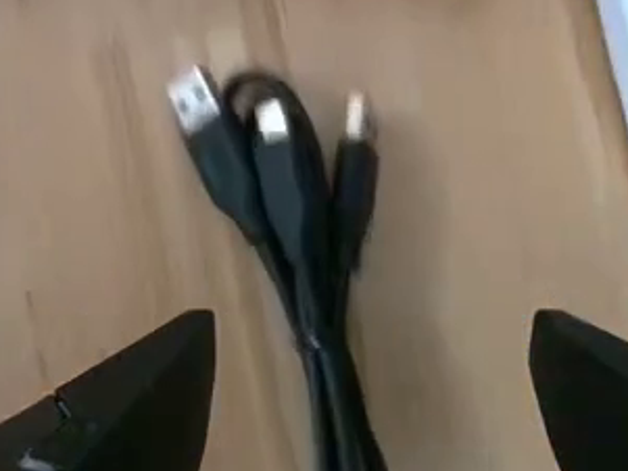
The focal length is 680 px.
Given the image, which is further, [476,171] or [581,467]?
[476,171]

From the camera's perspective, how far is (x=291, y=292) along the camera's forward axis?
163 mm

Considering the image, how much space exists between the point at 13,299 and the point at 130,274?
0.028 metres

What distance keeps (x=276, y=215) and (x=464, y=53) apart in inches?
2.80

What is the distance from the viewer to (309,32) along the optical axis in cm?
17.9

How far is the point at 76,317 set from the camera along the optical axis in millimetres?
164

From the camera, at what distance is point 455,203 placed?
0.178 m

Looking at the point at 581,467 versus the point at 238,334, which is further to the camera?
the point at 238,334

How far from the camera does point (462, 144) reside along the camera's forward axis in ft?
0.592

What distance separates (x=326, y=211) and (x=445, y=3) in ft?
0.228

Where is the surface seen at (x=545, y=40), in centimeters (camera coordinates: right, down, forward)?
(6.5, -5.5, 18.7)

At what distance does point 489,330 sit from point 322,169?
0.060 metres

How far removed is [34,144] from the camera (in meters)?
0.167

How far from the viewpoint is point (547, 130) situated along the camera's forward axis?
0.603 feet

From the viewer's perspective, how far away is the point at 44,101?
0.169 m

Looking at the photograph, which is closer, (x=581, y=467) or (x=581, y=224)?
(x=581, y=467)

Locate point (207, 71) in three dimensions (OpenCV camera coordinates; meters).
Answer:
(-0.027, -0.042, 0.174)

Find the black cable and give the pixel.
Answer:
[303, 265]
